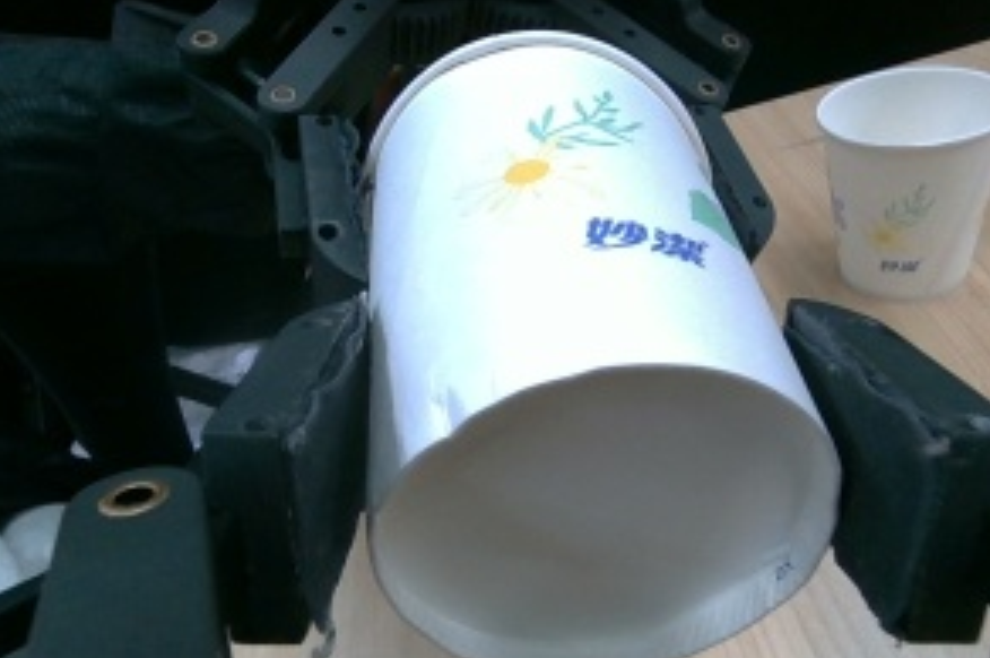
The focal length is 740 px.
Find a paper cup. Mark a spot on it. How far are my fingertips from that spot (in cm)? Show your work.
Where the fingertips would meet: pixel (574, 371), depth ≈ 11.2 cm
Paper cup: pixel (605, 459), depth ≈ 7.2 cm
Forward = object depth − fingertip depth = 7.2 − 11.2 = -4.0 cm
Right of the fingertips ≈ 0.0 cm
Down from the fingertips ≈ 0.6 cm
Distance = √(forward² + right² + down²) = √((-4.0)² + 0.0² + 0.6²) = 4.0 cm
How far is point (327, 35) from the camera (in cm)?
15.8
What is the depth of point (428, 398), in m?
0.072
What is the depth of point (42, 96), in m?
0.267
